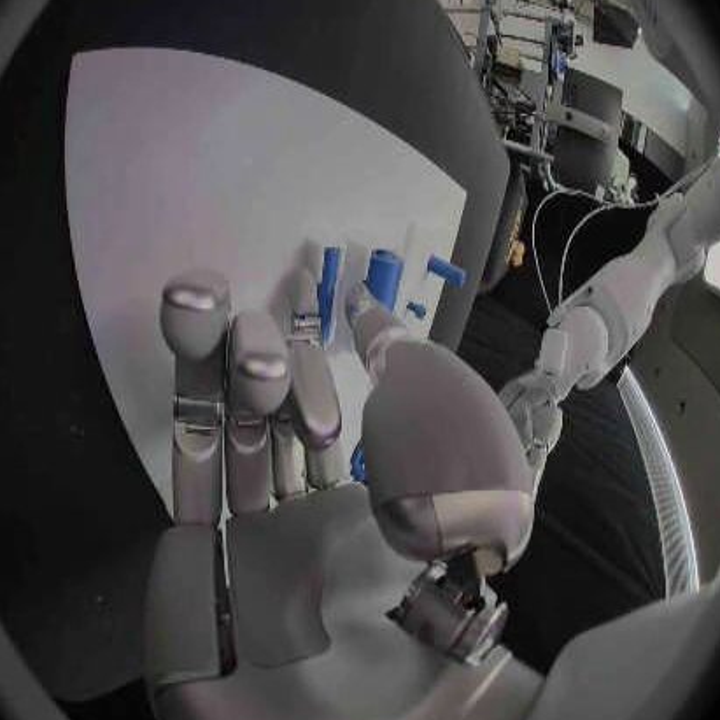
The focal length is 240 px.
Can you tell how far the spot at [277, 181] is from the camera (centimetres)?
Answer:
9.5 cm
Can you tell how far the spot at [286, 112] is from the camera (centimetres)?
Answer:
8.1 cm
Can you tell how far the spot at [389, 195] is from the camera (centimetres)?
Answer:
16.1 cm
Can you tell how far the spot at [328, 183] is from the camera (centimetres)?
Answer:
11.7 cm
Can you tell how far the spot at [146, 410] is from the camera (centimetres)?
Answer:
8.5 cm
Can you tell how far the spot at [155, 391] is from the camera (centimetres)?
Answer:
8.6 cm
